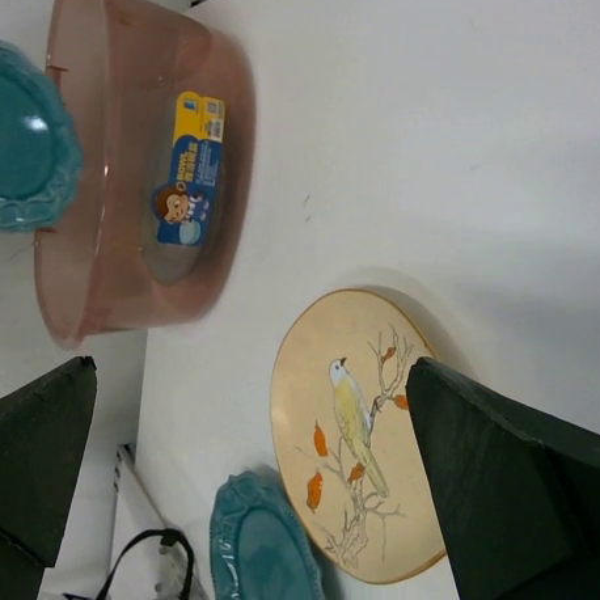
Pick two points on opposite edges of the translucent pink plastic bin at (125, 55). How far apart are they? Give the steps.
Real size: about 31.7 cm
Edges: (135, 326), (156, 5)
Size in the image = sqrt((156 - 135)^2 + (326 - 5)^2) = 322 px
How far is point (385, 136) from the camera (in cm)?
37.4
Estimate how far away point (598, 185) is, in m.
0.25
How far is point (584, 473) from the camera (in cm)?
7.0
